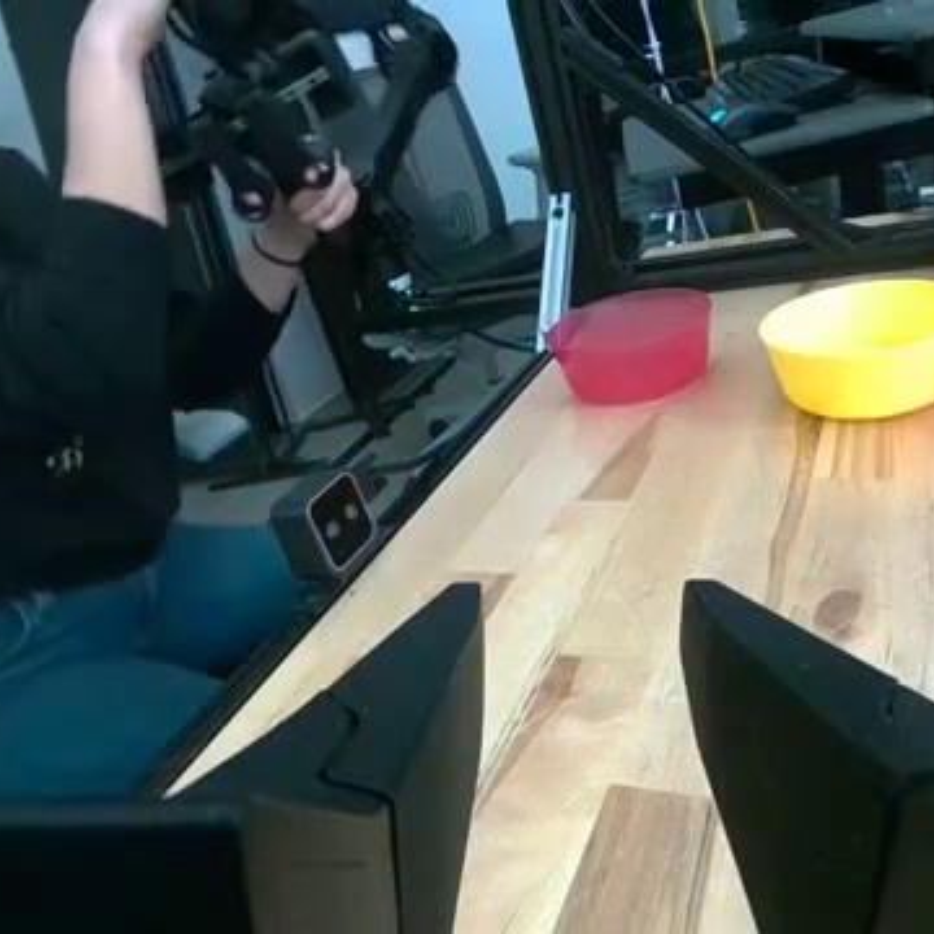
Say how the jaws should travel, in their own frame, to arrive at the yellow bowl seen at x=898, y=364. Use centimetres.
right 19.4 cm; down 4.8 cm; forward 34.5 cm
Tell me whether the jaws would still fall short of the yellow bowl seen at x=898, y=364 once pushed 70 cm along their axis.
no
